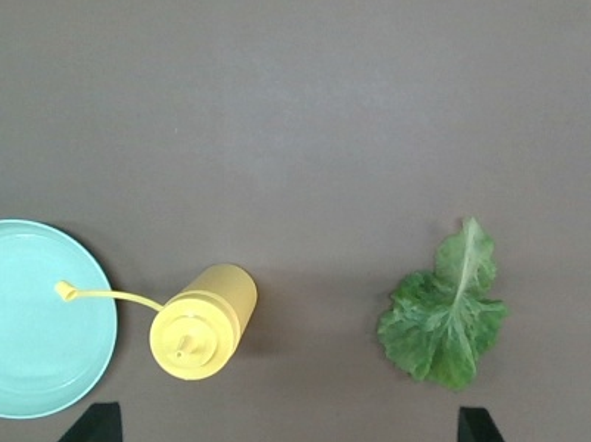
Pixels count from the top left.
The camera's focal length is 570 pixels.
Q1. Sorting the yellow bottle at (x=198, y=329) and the lettuce leaf by pixel x in descending order, which comes first, the lettuce leaf or the yellow bottle at (x=198, y=329)?
A1. The lettuce leaf.

Q2. Starting at the middle of the photo, does the path to the lettuce leaf head towards or away from the left border?
A2. Away from.

